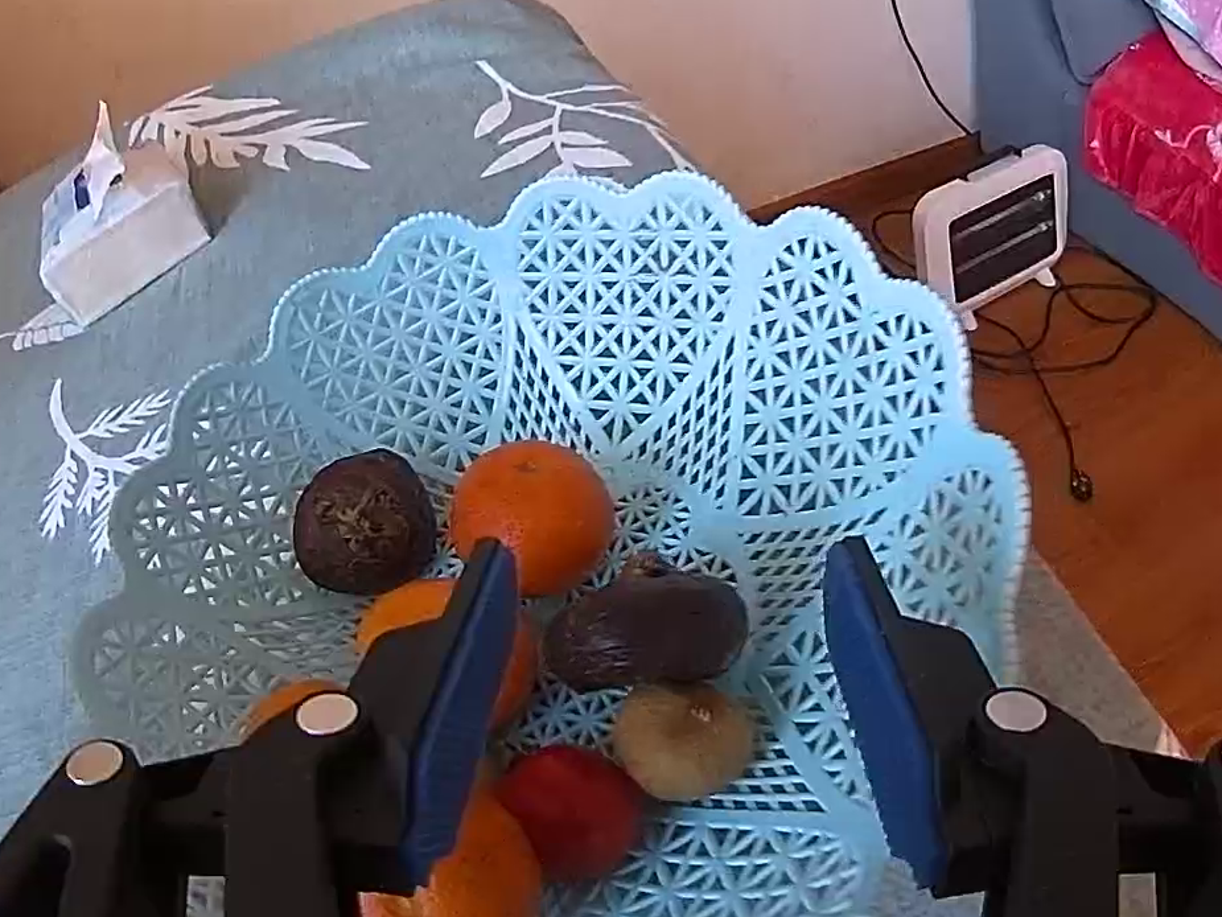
Q1. Need the farther of the tissue box located at x=118, y=226 and the dark fruit located at x=654, y=625 from the camera.
A) the dark fruit B) the tissue box
A1. B)

Q2. Longest visible extent of the dark fruit located at x=654, y=625?
A) 4.0 cm B) 7.2 cm
A2. A)

Q3. Along the viewing direction, how far away is the pale blue basket located at x=764, y=399?
A) 14.2 cm B) 28.9 cm C) 20.3 cm D) 10.0 cm
A3. C)

